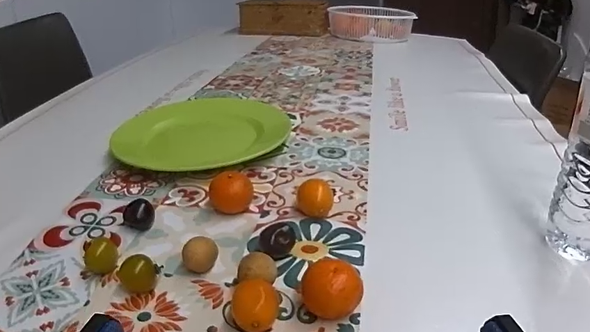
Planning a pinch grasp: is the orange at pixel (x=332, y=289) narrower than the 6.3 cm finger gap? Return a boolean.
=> True
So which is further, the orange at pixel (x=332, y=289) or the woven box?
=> I think the woven box.
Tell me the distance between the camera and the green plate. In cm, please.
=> It's 52.3 cm away.
